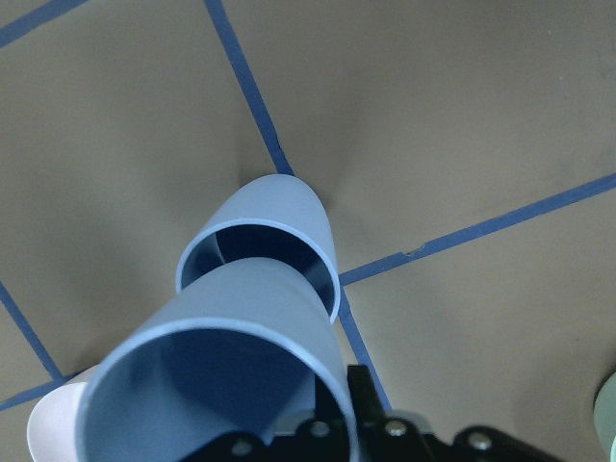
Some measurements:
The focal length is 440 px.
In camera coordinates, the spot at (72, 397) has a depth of 35.3 centimetres.
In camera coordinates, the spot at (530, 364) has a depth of 33.5 centimetres.
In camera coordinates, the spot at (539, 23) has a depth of 26.6 centimetres.
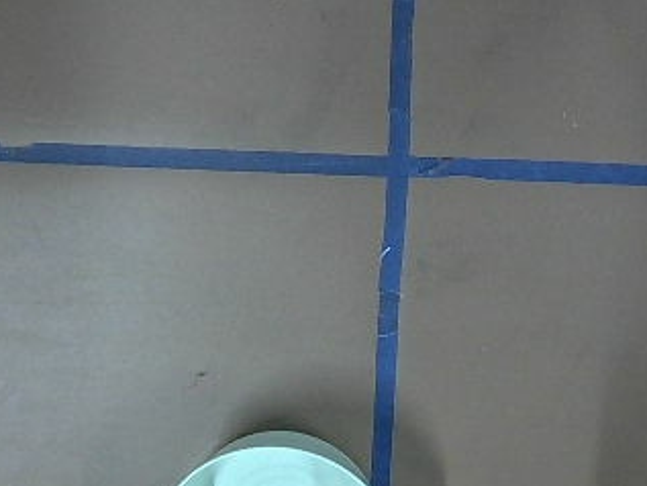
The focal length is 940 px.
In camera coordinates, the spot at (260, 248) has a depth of 46.0 centimetres.
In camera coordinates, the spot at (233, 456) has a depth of 48.6 centimetres.
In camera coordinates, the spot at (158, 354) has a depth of 47.6 centimetres.
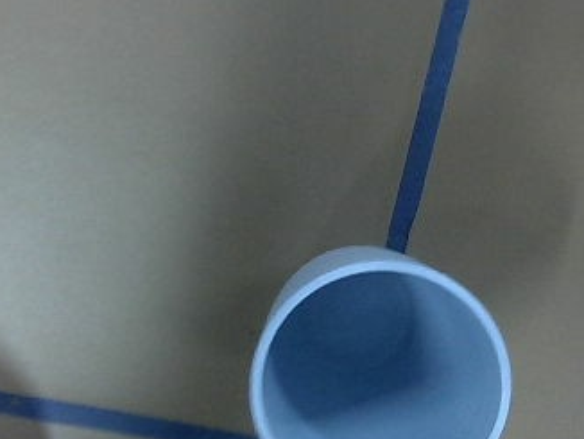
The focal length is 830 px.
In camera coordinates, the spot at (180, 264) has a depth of 39.1 centimetres.
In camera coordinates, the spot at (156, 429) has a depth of 39.7 centimetres.
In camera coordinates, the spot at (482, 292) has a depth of 39.4 centimetres.
